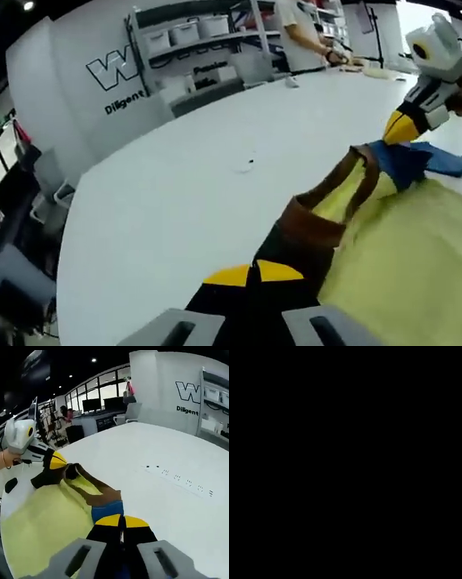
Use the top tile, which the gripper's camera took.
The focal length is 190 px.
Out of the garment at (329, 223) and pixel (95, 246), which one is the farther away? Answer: My answer is pixel (95, 246).
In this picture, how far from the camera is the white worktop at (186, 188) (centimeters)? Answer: Around 33.8 centimeters.
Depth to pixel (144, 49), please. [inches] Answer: 54.0 inches.
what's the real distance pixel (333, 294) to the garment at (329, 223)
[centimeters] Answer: Somewhere around 8.0 centimeters.
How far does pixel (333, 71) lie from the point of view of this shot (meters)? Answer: That's 1.099 meters.
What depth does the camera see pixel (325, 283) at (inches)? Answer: I'd estimate 5.3 inches.
